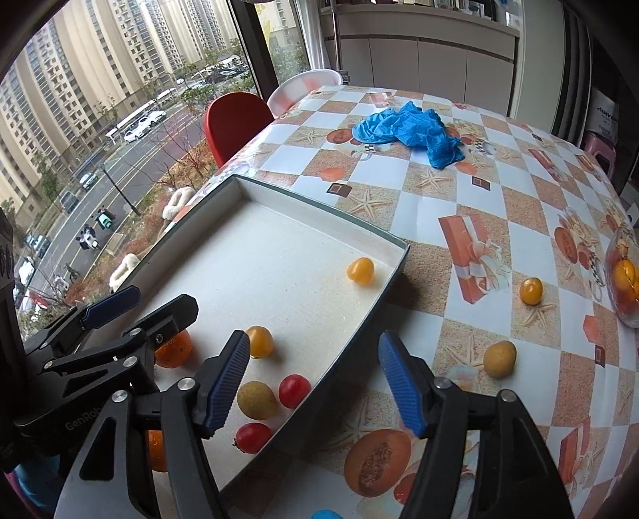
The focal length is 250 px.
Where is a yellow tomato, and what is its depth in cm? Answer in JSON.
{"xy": [260, 341], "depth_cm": 16.2}
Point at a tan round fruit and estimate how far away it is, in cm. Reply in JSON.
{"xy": [256, 400], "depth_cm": 13.7}
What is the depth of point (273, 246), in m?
0.229
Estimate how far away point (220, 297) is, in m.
0.207
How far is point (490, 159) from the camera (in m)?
0.255
